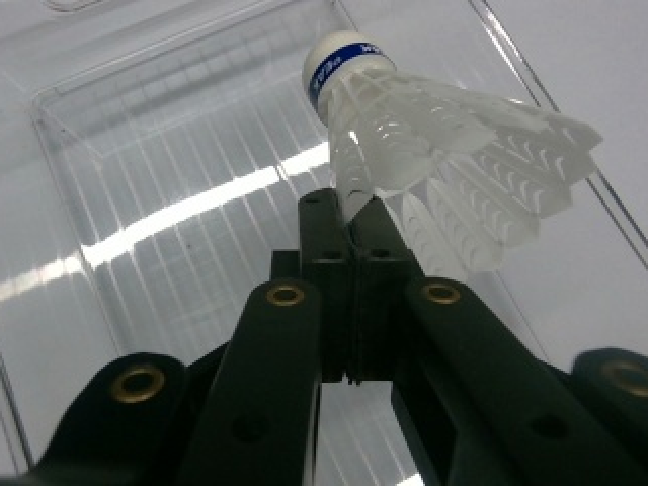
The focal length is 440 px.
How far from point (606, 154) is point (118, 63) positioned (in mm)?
228

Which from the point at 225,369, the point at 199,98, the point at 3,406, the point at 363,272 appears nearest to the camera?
the point at 225,369

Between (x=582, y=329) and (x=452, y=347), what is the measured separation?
0.477 feet

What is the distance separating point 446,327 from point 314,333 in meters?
0.021

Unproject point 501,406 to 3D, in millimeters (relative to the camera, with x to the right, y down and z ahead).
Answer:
(22, 20, 56)

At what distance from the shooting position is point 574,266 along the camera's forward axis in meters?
0.189

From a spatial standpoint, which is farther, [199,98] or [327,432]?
[199,98]

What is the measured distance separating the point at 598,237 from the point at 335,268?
0.156 meters

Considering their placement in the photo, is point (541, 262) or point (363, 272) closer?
point (363, 272)

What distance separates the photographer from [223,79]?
7.94 inches

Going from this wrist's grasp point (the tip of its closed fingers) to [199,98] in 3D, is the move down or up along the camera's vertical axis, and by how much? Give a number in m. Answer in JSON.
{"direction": "up", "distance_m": 0.062}

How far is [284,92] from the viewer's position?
0.202 meters

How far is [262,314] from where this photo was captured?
0.241 ft

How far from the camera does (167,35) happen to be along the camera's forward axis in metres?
0.206

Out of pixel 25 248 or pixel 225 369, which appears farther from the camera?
pixel 25 248

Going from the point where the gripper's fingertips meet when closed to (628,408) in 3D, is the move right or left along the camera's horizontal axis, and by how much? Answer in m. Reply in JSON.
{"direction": "right", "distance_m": 0.039}

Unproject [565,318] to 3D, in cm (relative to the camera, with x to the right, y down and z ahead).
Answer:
(9.9, 3.1, 18.3)

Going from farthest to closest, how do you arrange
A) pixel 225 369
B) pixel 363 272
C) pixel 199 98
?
pixel 199 98 > pixel 363 272 > pixel 225 369

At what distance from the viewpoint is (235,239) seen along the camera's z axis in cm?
18.4

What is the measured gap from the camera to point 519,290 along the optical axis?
18.5 centimetres

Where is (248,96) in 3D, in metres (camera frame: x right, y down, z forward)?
(-0.035, -0.067, 0.200)

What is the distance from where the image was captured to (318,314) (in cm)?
7.4

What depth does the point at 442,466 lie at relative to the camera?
0.067 meters

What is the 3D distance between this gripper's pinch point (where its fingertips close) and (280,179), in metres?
0.089

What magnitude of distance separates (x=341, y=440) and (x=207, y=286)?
7.9 centimetres

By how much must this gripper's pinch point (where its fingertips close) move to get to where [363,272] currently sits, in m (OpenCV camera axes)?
(0.007, 0.010, -0.022)

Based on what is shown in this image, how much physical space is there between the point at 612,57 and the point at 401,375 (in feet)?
0.699
